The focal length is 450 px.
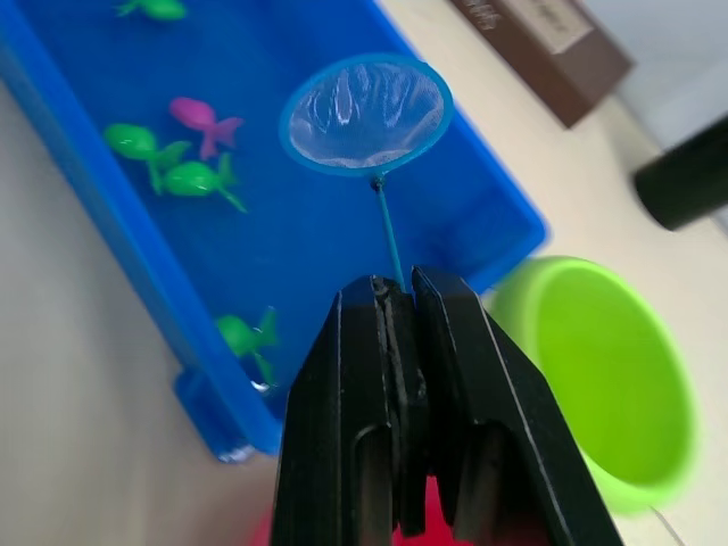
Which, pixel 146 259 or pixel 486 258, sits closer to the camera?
pixel 146 259

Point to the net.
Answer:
(364, 113)

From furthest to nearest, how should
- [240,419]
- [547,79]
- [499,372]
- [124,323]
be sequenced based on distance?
[547,79]
[124,323]
[240,419]
[499,372]

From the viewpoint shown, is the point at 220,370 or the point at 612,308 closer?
the point at 220,370

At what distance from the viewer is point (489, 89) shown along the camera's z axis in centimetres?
44.4

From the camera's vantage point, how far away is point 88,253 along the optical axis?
0.21 metres

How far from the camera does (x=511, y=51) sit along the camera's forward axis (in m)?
0.46

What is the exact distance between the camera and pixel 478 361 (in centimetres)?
6.2

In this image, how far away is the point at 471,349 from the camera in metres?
0.06

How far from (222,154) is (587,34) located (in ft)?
1.55

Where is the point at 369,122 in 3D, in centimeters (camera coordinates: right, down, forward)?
(0.2, -6.3, 19.2)

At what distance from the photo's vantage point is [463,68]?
43.9 cm

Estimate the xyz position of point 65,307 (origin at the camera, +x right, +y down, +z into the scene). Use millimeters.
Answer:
(-135, 17, 199)

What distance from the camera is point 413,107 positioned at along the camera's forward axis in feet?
0.61

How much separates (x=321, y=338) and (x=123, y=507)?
0.17 metres

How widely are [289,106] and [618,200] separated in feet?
1.30

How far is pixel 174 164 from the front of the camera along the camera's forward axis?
0.728ft

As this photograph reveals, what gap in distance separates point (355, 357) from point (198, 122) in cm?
21.1
